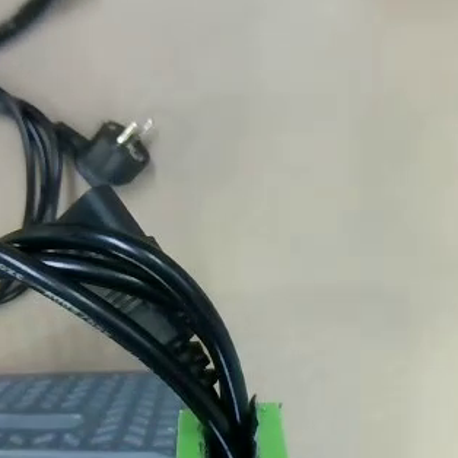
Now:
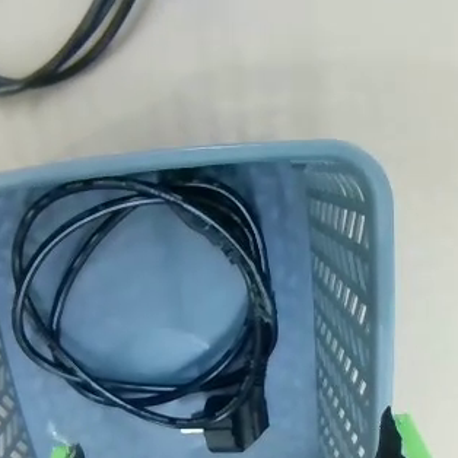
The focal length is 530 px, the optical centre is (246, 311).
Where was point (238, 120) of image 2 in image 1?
hidden
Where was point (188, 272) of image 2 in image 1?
hidden
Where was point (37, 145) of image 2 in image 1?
out of view
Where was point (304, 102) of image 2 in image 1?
hidden
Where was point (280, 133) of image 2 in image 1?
hidden
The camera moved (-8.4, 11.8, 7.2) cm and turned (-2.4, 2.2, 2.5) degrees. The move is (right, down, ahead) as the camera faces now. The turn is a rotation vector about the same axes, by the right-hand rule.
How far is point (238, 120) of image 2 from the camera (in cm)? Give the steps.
Match in image 1: hidden, so can't triangulate
Estimated depth ≈ 29.1 cm
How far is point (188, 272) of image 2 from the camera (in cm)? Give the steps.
Match in image 1: hidden, so can't triangulate
Estimated depth ≈ 31.8 cm
